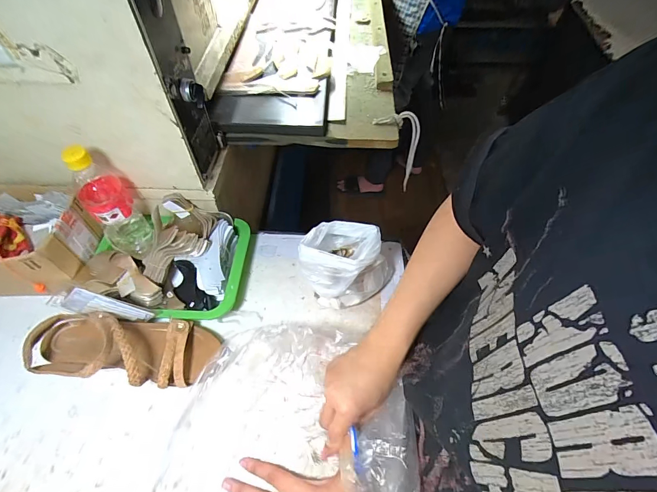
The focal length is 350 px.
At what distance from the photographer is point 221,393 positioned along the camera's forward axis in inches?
19.26

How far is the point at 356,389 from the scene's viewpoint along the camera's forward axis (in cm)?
40.9

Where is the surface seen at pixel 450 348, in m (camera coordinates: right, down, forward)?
(0.134, 0.113, 0.379)

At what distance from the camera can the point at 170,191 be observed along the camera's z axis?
582 mm

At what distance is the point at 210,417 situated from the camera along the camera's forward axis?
0.472 m

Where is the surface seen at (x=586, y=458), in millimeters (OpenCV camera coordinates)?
(148, 122, 199)

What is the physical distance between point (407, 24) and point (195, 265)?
43.05 inches

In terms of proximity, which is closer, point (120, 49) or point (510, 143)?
point (510, 143)

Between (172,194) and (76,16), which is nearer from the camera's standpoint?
(76,16)

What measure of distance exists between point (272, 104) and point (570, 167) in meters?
0.545

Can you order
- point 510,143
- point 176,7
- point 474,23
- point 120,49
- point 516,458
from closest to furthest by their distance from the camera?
point 516,458
point 510,143
point 120,49
point 176,7
point 474,23

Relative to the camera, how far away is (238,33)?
73.1 centimetres

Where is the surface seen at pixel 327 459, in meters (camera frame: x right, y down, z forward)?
(-0.002, 0.270, 0.436)

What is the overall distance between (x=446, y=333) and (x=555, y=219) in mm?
205

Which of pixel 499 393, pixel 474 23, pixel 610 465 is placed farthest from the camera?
pixel 474 23

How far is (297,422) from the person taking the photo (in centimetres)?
46.4

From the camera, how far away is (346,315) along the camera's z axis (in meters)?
0.559

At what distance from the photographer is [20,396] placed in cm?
48.6

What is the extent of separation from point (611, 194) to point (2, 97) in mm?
667

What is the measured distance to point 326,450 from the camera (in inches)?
17.11

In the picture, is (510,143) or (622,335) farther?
(510,143)

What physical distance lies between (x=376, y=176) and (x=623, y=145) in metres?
1.607

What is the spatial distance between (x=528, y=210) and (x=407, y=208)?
67.16 inches
